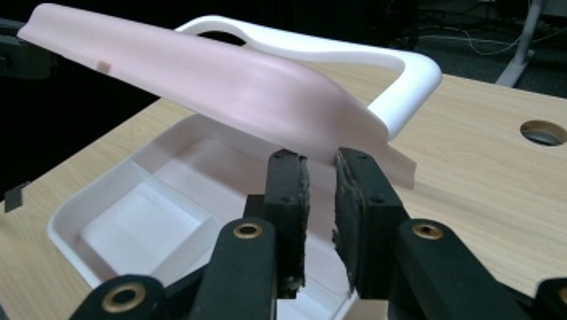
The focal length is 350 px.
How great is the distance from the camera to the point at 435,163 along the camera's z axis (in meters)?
0.410

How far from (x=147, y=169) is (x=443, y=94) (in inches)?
16.40

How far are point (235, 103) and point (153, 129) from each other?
50.1cm

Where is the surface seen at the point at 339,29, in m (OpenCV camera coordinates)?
(0.263, -0.616, 1.635)

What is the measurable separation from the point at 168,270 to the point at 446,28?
2.075 meters

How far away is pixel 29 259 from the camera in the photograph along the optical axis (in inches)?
15.67

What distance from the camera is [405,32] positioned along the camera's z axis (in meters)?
1.873

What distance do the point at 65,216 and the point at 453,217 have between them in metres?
0.348

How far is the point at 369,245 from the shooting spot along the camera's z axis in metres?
0.073

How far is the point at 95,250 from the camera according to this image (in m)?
0.262

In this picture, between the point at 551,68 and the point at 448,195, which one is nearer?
the point at 448,195

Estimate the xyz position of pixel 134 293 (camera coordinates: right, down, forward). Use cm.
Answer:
(-2.4, 2.2, 5.8)

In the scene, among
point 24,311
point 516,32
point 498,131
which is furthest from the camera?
point 516,32

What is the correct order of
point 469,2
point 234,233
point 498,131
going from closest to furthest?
point 234,233
point 498,131
point 469,2

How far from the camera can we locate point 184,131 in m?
0.323

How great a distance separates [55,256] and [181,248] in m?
0.262

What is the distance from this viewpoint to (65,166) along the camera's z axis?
0.514 meters

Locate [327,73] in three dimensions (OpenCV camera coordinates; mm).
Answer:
(76, -149, 594)

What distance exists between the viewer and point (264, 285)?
56mm

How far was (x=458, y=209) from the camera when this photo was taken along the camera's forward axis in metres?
0.359

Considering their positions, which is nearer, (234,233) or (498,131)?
(234,233)

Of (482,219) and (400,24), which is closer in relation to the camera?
(482,219)

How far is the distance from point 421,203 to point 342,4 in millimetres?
1397
